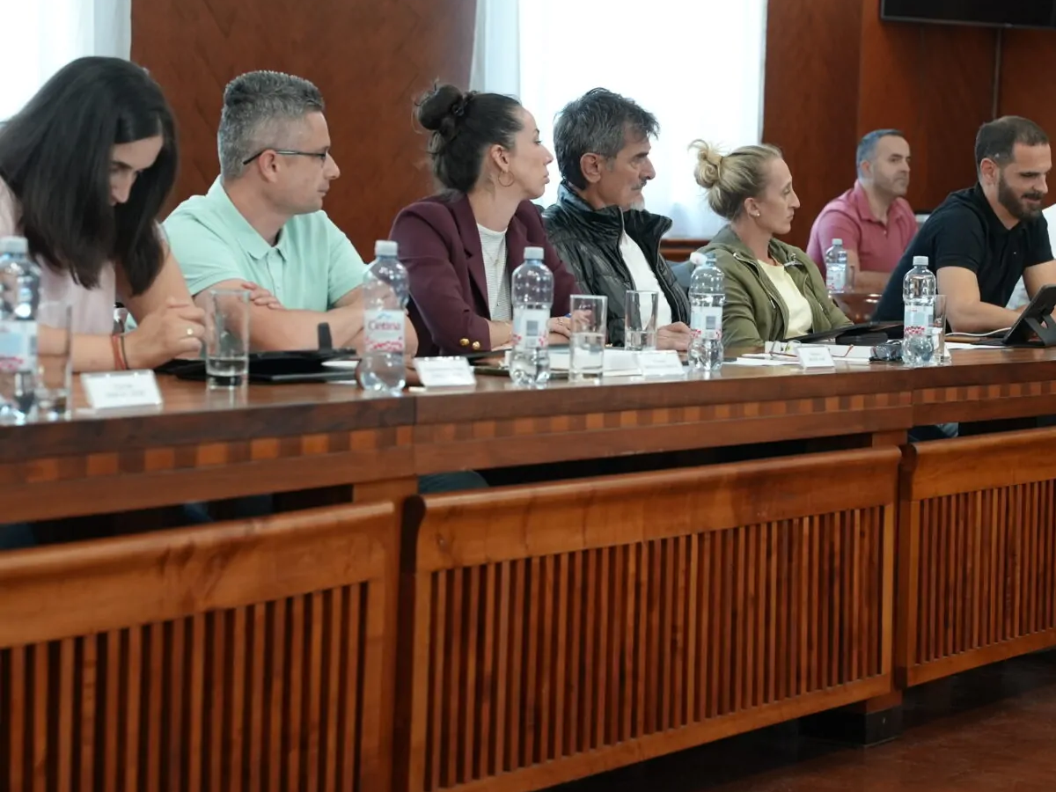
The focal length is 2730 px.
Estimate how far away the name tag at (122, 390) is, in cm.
364.3
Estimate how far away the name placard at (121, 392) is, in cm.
364.3
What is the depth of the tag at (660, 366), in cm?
478.0
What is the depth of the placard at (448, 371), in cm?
427.0
